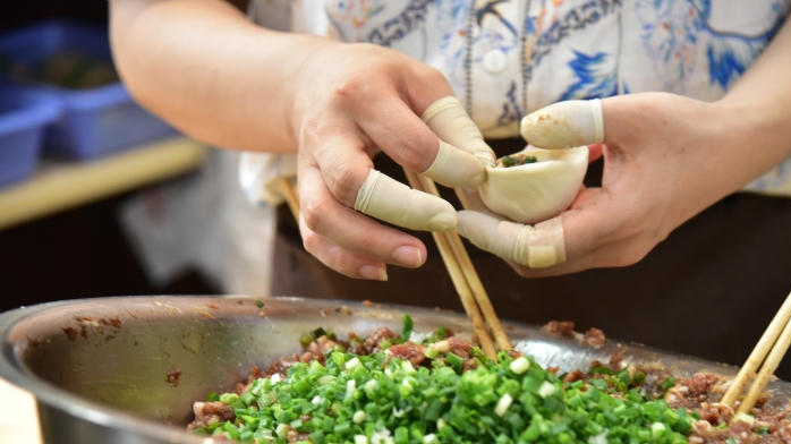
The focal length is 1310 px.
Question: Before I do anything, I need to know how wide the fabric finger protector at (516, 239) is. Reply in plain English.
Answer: For the fabric finger protector at (516, 239), the width is 2 cm.

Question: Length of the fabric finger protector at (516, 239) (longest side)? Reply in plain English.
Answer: The actual length of the fabric finger protector at (516, 239) is close to 7 cm.

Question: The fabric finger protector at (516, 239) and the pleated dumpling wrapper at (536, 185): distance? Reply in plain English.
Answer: The straight-line distance between the fabric finger protector at (516, 239) and the pleated dumpling wrapper at (536, 185) is 3 cm.

